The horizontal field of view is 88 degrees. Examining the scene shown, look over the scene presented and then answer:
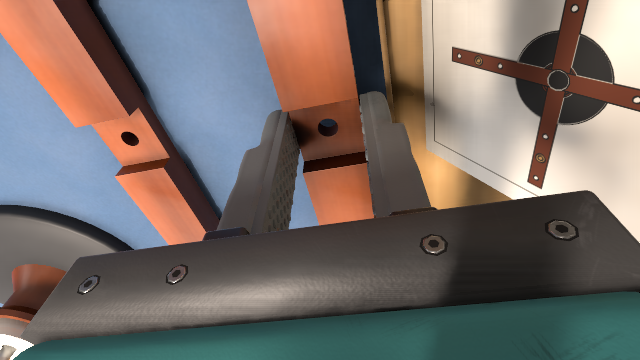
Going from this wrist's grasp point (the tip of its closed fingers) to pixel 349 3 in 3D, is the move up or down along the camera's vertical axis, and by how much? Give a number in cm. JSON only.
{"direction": "up", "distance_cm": 4.7}

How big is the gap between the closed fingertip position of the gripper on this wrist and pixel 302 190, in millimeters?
67

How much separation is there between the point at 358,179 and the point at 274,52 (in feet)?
0.216

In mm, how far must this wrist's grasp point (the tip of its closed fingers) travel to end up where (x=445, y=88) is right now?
57

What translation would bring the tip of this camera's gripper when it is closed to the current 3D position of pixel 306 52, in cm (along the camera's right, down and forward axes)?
(-0.9, -1.8, -3.4)

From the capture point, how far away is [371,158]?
10.5 cm

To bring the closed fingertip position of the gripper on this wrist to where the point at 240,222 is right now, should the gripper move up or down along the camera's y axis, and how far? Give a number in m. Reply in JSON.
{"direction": "down", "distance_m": 0.039}

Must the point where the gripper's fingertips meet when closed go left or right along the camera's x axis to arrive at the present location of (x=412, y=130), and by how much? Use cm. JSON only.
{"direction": "right", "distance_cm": 4.9}

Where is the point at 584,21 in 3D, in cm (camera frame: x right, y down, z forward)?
(7.5, -4.5, 9.3)

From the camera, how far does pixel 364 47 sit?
15.0 centimetres

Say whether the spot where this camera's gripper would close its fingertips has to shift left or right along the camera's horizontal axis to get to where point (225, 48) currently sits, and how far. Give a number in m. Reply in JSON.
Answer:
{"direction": "left", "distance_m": 0.047}

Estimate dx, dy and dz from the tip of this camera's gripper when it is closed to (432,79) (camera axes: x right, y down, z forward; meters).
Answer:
(0.050, -0.022, 0.009)

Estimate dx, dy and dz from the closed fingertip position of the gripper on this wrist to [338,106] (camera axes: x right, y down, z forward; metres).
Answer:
(0.004, -0.004, -0.011)

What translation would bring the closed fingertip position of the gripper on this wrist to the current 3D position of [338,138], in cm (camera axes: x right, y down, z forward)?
(0.5, 0.8, -0.1)

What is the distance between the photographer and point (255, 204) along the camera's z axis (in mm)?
99

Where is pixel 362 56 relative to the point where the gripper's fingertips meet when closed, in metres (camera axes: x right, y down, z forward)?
(0.016, -0.030, 0.002)

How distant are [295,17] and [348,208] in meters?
0.089

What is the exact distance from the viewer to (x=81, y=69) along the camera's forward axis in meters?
0.142

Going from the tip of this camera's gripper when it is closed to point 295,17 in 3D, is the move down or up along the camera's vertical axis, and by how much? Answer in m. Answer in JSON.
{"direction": "up", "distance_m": 0.027}
